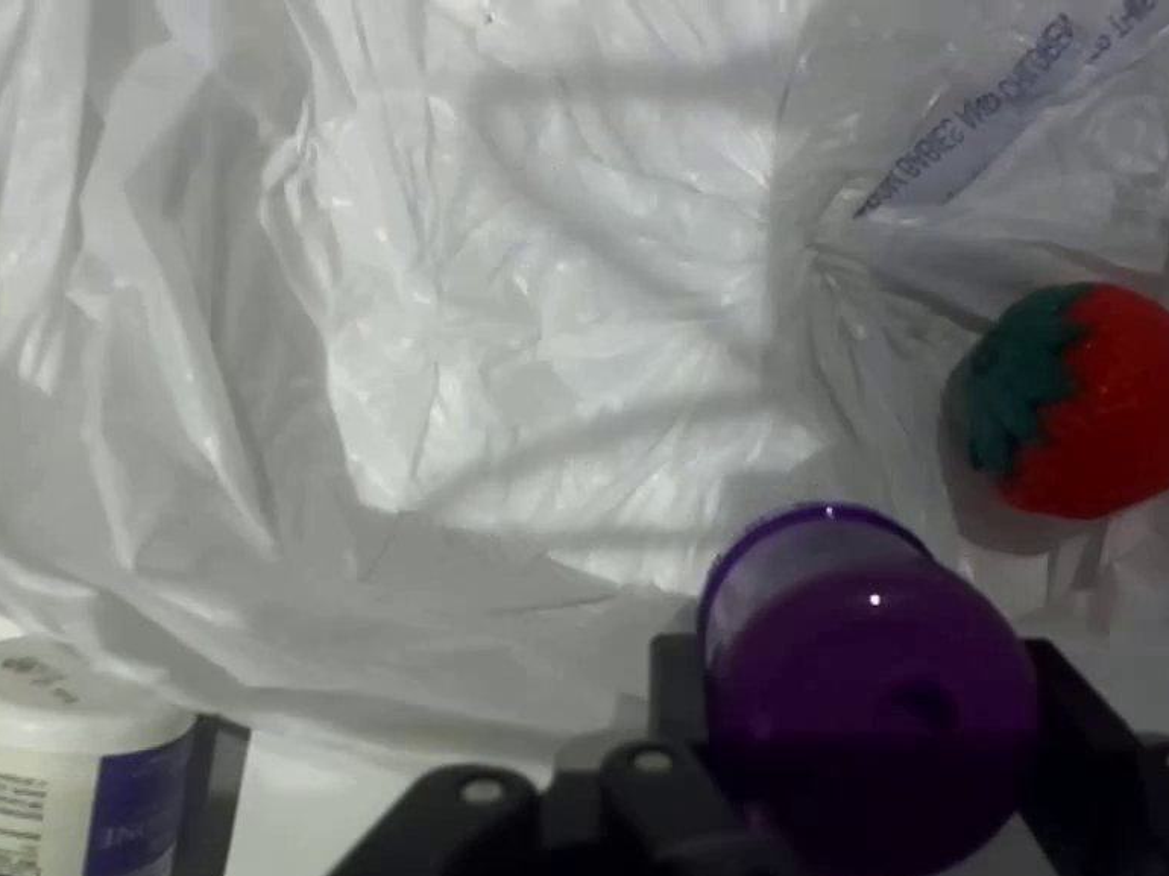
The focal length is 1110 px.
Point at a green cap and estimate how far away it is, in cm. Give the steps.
Position in the image: (1017, 386)
Endpoints: (967, 453), (1082, 284)
Size in pixels = sqrt((1082 - 967)**2 + (453 - 284)**2) = 204 px
Actual size ~ 3.8 cm
Distance from the camera = focal length * actual size / size in pixels = 1110 * 3.8 / 204 = 20.7 cm
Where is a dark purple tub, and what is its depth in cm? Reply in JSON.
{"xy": [867, 715], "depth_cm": 14.5}
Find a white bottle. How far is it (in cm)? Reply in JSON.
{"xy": [55, 852], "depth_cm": 21.7}
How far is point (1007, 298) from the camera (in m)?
0.23
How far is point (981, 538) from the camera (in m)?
0.25
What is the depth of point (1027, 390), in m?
0.21
